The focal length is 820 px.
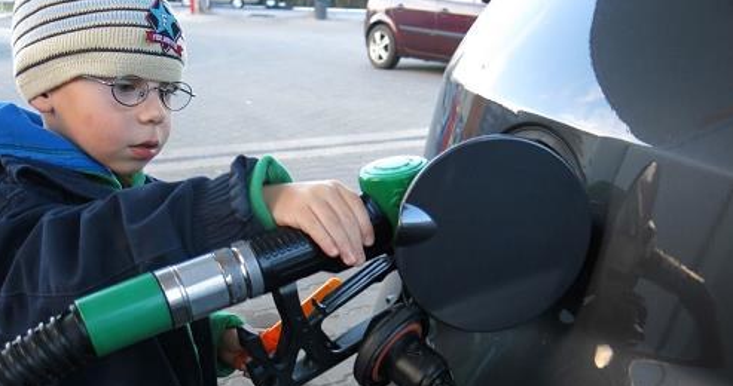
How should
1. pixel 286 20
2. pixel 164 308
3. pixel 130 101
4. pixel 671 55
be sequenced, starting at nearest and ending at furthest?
1. pixel 164 308
2. pixel 671 55
3. pixel 130 101
4. pixel 286 20

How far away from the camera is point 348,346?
98cm

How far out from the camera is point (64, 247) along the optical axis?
0.99m

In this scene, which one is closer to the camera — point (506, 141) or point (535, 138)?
point (506, 141)

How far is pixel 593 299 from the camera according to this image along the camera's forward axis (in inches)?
39.8

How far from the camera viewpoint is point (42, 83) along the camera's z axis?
1.30 meters

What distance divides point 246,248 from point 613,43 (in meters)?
0.56

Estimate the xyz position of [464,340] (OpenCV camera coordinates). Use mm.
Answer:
(139, 211, 1174)

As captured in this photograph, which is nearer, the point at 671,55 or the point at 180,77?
the point at 671,55

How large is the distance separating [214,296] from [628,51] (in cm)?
60

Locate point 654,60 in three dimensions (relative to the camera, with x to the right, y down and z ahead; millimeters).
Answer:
(342, -158, 983)

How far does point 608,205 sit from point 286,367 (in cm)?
43

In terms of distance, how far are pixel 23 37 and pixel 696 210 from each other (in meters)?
1.07

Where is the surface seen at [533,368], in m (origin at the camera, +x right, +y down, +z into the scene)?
(0.21, 0.23, 1.07)

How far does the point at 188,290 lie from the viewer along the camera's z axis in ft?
2.58

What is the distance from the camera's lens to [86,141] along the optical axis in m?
1.28

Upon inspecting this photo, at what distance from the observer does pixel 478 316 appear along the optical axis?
923 mm

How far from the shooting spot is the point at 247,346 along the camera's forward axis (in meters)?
1.02

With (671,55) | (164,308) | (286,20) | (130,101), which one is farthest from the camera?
(286,20)

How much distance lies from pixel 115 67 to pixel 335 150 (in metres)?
5.61

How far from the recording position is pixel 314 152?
677 centimetres

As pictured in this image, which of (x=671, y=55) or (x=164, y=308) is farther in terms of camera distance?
(x=671, y=55)

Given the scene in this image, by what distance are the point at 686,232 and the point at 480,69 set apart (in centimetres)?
55
